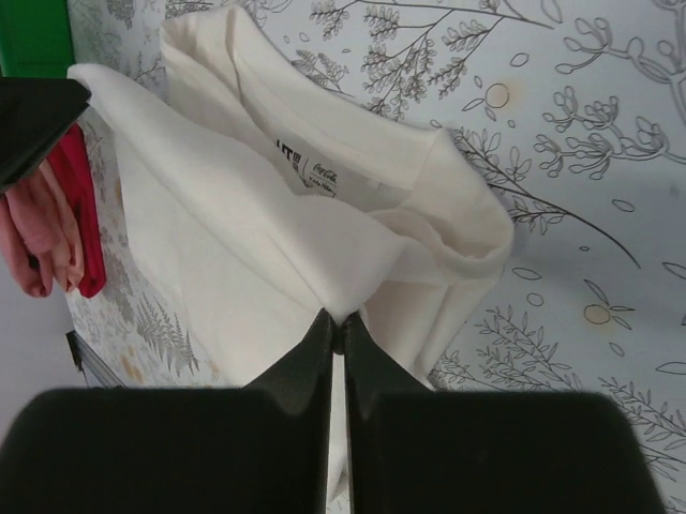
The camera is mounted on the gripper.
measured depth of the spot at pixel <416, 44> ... 6.7 inches
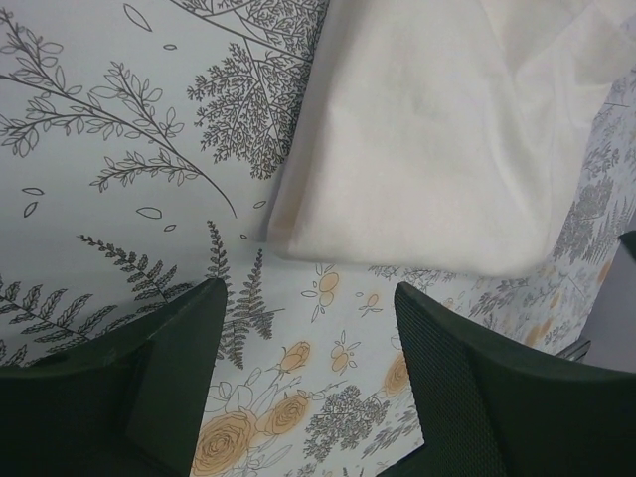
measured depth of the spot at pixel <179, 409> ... 4.0 inches
